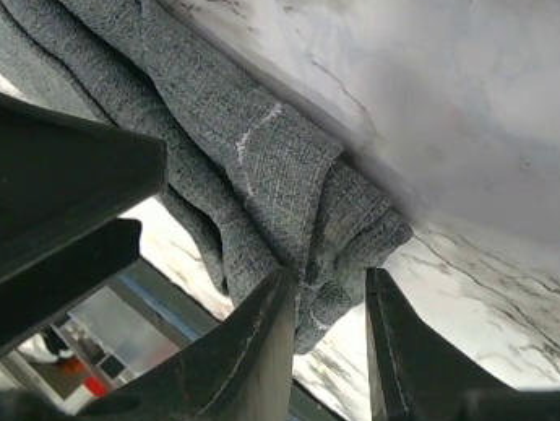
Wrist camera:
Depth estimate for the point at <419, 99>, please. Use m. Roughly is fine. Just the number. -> 0.13
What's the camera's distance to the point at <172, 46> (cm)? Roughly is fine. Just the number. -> 16
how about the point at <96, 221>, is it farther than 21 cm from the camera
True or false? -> False.
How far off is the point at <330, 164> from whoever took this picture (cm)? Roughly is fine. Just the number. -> 15
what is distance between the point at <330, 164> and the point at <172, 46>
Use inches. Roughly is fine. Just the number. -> 2
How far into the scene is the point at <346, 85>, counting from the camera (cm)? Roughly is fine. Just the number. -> 14
